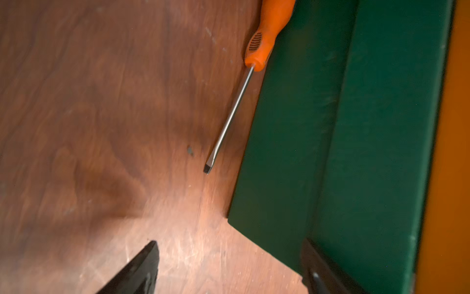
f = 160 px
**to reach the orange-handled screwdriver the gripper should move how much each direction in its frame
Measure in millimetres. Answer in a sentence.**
The orange-handled screwdriver is 39 millimeters right, 125 millimeters up and 115 millimeters forward.

